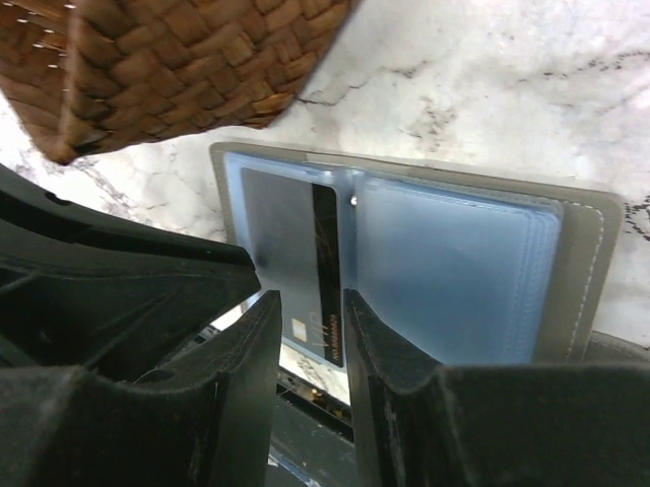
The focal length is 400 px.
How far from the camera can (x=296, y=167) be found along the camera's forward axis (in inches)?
5.98

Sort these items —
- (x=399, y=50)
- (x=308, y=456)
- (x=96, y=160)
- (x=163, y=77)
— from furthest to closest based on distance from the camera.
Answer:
(x=96, y=160) > (x=308, y=456) > (x=399, y=50) > (x=163, y=77)

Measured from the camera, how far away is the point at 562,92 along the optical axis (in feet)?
0.32

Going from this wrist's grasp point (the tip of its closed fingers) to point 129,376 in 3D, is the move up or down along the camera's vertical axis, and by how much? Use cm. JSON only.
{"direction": "down", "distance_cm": 3.2}

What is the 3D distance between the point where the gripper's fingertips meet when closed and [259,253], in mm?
48

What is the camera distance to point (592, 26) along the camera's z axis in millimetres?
89

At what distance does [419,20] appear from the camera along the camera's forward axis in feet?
0.37

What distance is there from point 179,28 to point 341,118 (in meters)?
0.07

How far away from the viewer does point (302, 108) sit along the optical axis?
0.493 feet

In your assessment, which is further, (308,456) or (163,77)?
(308,456)

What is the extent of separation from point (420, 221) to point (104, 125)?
0.09 m

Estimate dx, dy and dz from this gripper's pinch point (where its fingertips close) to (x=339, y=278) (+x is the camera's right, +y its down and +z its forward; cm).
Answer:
(1.1, -0.7, 0.8)

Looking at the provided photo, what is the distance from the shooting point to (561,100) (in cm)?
9.8

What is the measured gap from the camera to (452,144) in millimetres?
119

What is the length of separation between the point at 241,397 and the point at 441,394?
0.171 ft

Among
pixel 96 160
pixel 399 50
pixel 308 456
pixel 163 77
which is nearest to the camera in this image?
pixel 163 77

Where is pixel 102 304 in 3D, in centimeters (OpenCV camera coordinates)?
(-8.1, 2.1, 14.1)

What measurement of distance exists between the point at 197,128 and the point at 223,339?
0.07 meters

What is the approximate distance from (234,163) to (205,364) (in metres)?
0.11

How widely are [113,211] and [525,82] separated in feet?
0.97

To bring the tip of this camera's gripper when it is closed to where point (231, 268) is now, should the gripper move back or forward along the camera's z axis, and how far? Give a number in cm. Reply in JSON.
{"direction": "forward", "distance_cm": 2.0}

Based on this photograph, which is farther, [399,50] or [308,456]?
[308,456]

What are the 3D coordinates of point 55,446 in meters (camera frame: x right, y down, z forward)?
(-0.021, 0.016, 0.031)

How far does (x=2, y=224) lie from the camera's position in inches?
4.57

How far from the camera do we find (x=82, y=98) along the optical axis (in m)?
0.09

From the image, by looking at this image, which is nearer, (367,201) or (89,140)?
(89,140)

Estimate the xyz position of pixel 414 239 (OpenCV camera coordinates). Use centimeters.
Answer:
(2.8, -0.2, 12.7)
